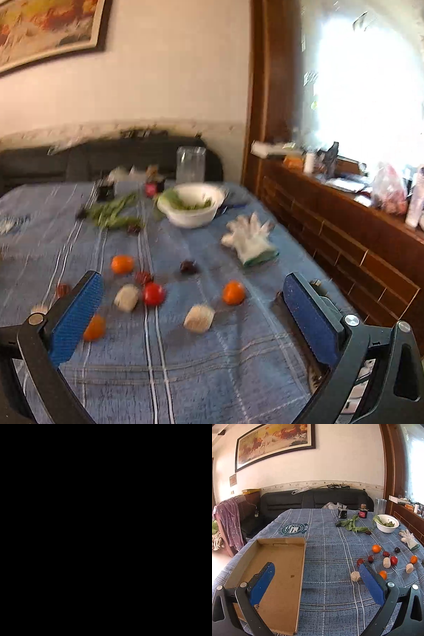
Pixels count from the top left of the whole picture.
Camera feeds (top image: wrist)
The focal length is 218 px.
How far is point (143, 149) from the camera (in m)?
1.375
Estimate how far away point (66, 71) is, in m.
1.239
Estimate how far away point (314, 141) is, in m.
1.051
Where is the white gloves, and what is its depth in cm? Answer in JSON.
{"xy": [250, 236], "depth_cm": 41.3}
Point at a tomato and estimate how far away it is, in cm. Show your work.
Location: (154, 294)
Edge pixels: (142, 294), (166, 294)
Apparent size = 166 - 142 = 24 px
Physical size: about 3.1 cm
Distance = focal length * physical size / apparent size = 218 * 3.1 / 24 = 28.2 cm
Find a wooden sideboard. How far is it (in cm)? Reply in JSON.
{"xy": [355, 249], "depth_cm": 48.9}
